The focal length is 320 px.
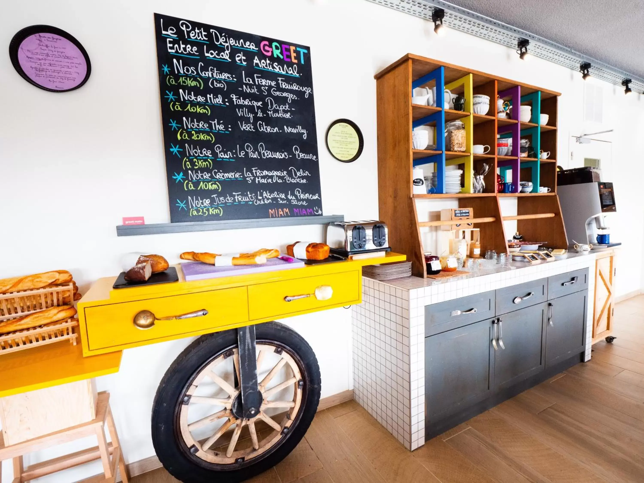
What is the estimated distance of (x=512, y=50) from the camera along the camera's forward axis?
284cm

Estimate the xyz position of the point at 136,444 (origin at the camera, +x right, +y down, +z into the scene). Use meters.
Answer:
(-0.95, 1.03, 1.65)

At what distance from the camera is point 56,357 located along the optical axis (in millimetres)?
1127

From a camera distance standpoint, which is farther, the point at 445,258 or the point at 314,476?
the point at 445,258

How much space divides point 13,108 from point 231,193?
933 millimetres

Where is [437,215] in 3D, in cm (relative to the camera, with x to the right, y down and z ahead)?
(88, -20, 245)

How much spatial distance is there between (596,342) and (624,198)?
7.30ft

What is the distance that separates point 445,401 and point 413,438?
28 centimetres

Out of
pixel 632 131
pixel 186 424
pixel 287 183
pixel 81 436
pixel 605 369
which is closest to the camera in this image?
pixel 81 436

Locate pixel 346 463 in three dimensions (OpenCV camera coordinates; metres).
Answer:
(0.13, 1.17, 1.70)

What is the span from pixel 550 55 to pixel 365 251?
292 cm

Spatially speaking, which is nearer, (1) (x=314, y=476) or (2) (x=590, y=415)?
(1) (x=314, y=476)

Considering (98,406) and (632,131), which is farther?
(632,131)

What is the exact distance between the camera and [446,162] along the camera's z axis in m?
2.38

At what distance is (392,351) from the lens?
182 cm

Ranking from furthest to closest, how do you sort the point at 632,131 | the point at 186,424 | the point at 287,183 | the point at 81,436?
the point at 632,131, the point at 287,183, the point at 186,424, the point at 81,436

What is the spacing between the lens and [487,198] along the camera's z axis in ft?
7.89

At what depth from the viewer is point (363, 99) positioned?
84.0 inches

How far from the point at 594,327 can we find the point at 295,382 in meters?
2.69

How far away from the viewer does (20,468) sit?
53.7 inches

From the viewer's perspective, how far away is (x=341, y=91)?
205 cm

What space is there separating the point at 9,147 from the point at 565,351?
358 centimetres

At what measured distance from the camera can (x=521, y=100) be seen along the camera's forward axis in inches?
103
